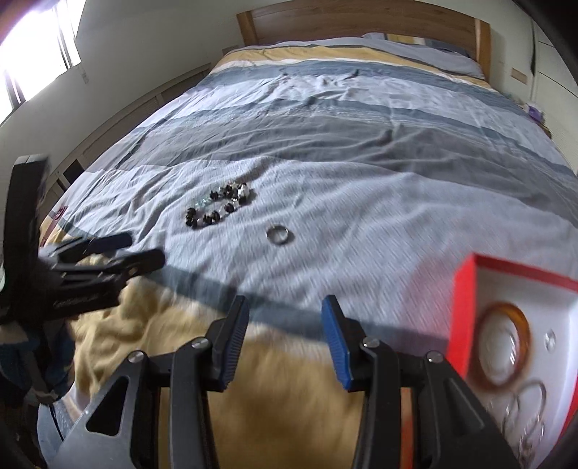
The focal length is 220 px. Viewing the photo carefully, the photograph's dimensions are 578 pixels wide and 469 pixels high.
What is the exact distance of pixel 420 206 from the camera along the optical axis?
0.646ft

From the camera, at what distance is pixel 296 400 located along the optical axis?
0.402ft

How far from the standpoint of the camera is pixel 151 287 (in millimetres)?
196

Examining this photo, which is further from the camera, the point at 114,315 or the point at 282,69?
the point at 282,69

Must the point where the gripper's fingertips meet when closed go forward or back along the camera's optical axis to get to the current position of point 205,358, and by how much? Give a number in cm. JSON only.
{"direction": "back", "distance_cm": 5.9}

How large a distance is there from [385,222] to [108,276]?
0.233 meters

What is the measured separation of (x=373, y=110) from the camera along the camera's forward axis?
0.358 metres

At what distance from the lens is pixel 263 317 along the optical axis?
0.532 ft

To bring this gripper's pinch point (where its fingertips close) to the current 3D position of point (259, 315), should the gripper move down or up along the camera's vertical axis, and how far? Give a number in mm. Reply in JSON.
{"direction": "down", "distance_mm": 19}

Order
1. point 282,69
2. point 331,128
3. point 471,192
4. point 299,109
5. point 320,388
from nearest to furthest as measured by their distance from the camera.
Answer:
point 320,388 → point 471,192 → point 331,128 → point 299,109 → point 282,69

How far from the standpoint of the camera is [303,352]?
14.2cm

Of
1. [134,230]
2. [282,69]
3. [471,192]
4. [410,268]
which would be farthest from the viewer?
[282,69]

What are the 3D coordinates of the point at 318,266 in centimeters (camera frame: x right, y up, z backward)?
(2.7, -2.0, -18.1)

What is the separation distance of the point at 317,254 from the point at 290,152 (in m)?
0.167

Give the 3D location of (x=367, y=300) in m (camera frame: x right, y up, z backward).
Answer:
(0.062, -0.044, -0.156)

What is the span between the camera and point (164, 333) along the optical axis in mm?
164

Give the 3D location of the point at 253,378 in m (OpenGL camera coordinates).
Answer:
(-0.023, -0.096, -0.135)

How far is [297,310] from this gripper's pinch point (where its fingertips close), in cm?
3.7

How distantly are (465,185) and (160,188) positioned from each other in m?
0.432

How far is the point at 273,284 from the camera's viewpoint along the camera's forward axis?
17.8cm

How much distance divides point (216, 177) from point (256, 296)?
18.8 centimetres

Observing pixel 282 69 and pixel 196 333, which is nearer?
pixel 196 333

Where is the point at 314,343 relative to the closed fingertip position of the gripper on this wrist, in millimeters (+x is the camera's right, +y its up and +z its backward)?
(19, -35, -16)

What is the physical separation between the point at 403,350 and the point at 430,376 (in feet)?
0.282

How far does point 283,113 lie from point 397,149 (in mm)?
241

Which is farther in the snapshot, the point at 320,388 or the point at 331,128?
the point at 331,128

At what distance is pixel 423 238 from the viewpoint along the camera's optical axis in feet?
0.576
